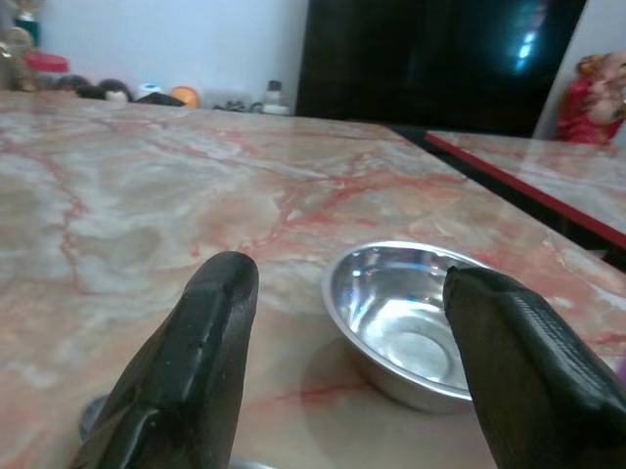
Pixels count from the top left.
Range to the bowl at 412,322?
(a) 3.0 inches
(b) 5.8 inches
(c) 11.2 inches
(c)
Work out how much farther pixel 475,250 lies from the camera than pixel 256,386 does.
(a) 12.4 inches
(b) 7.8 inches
(b)
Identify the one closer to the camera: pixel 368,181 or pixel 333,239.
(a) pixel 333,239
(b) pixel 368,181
(a)
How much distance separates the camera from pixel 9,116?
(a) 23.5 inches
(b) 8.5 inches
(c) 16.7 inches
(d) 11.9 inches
(a)
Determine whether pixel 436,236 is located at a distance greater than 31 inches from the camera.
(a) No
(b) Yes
(a)
